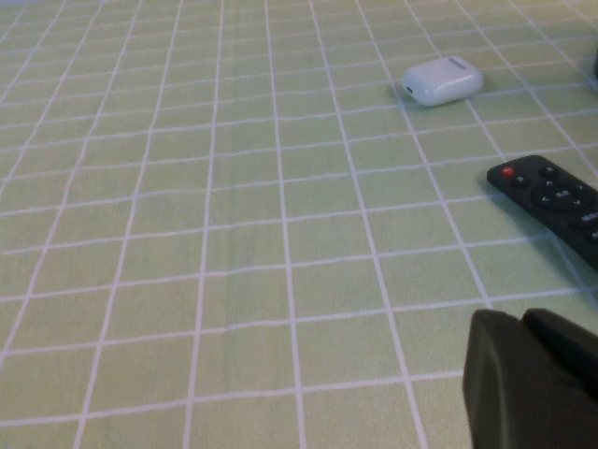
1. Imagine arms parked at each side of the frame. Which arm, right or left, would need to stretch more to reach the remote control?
left
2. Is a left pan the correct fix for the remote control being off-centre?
no
